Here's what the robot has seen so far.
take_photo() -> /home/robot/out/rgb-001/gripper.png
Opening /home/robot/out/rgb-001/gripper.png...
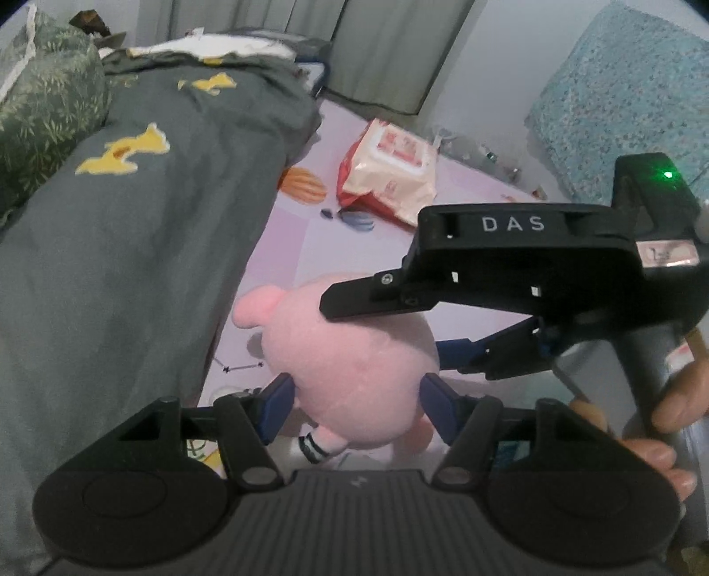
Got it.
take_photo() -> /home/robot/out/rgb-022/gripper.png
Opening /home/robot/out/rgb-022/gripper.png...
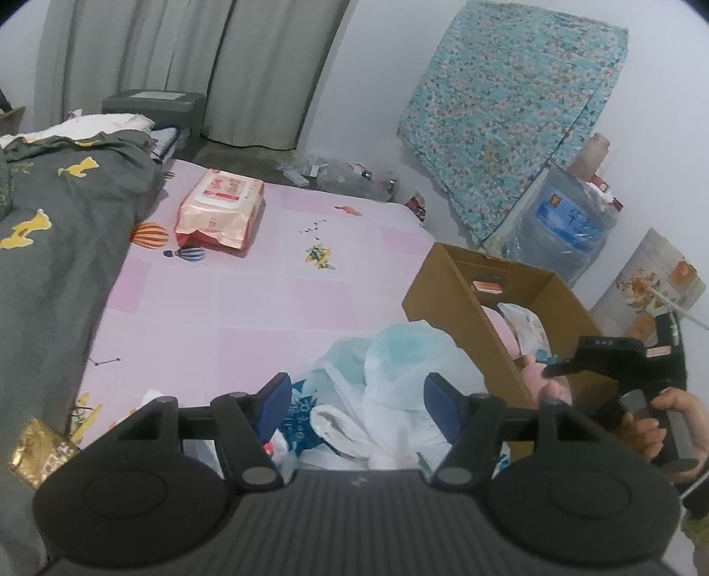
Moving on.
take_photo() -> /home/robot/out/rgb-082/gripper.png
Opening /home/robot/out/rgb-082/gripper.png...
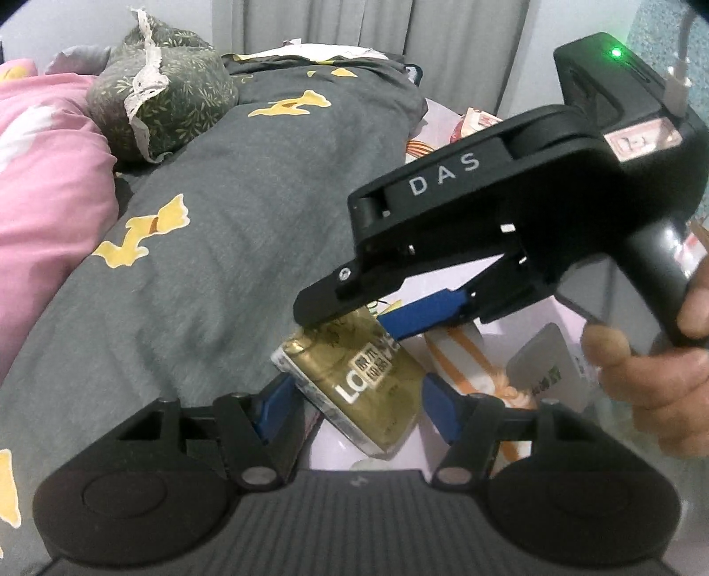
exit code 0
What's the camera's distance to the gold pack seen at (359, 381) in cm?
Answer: 14.7 centimeters
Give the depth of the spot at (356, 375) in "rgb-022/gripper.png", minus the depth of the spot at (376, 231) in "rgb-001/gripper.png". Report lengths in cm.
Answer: -7.0 centimeters
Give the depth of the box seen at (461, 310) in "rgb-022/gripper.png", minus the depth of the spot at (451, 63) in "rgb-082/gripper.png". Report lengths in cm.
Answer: -132.1 centimeters
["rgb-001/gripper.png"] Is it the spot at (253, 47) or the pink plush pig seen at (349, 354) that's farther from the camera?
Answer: the spot at (253, 47)
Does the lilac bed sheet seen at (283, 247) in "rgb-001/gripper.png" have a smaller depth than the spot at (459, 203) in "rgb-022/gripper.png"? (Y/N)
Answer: Y
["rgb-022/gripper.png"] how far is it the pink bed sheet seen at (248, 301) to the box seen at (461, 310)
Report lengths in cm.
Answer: 24.9 centimeters
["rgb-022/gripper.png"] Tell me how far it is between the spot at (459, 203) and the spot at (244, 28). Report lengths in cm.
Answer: 172.6 centimeters
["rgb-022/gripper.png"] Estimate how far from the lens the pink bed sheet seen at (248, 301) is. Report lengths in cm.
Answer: 38.6 centimeters
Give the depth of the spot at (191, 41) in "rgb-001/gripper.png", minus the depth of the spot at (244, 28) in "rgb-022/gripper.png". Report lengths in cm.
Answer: -103.8 centimeters
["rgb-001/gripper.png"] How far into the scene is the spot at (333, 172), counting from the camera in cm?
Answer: 37.8 centimeters
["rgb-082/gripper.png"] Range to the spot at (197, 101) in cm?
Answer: 29.0 centimeters
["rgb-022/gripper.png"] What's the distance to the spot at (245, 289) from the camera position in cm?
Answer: 40.0 centimeters
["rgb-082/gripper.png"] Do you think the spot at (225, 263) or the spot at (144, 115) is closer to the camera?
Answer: the spot at (225, 263)
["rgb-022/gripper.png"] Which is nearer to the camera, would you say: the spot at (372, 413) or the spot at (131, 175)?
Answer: the spot at (372, 413)
